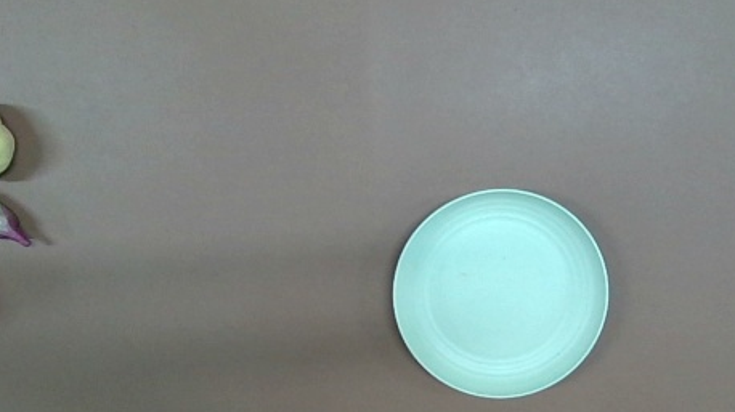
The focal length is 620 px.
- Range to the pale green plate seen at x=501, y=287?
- 66.9 centimeters
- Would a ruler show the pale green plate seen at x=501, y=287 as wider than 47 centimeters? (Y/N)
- N
